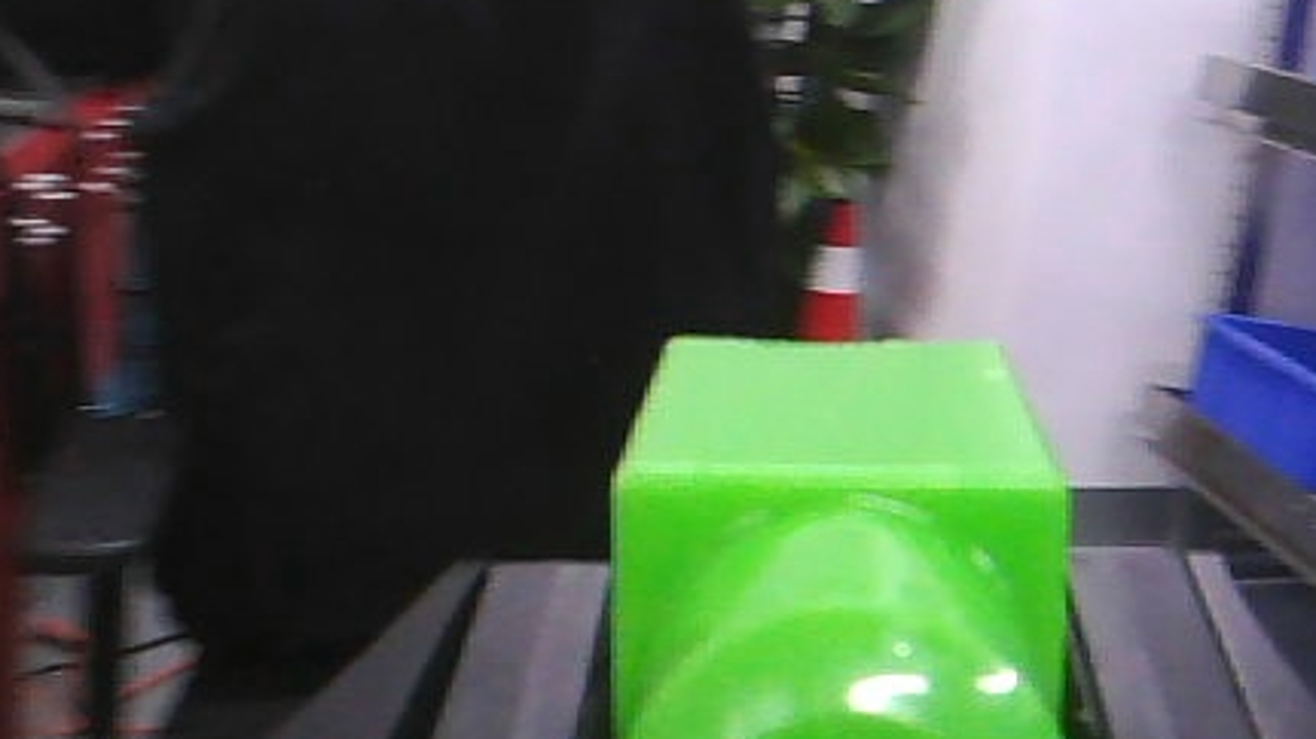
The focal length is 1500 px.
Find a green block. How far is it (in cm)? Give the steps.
Position in the image: (838, 511)
Edges: (615, 684), (1061, 684)
Apparent size = 1061 - 615 = 446 px
Physical size ≈ 2.7 cm
Depth = focal length * physical size / apparent size = 1500 * 2.7 / 446 = 9.1 cm
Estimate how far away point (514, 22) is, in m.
1.279
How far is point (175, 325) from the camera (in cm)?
125.0
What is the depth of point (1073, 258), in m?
2.508
